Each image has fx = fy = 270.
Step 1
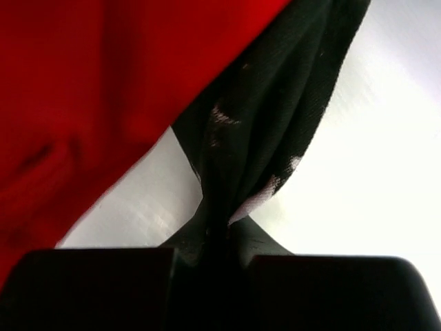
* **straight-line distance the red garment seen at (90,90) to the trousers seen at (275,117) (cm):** 9.5
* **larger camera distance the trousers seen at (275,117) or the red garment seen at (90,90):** red garment
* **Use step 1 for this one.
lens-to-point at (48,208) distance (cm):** 14.0
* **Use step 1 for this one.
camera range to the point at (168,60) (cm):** 13.1
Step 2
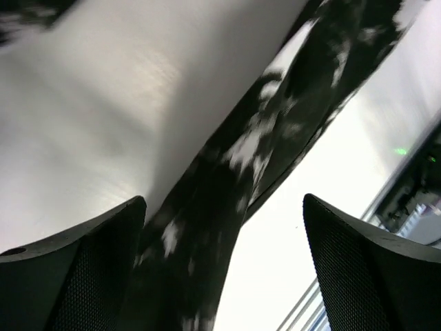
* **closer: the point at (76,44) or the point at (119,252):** point at (119,252)
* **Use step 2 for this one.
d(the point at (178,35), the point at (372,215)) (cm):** 32.7
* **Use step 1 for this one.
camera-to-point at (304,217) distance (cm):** 15.1
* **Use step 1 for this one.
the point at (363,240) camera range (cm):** 15.4
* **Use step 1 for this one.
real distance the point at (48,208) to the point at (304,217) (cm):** 13.7
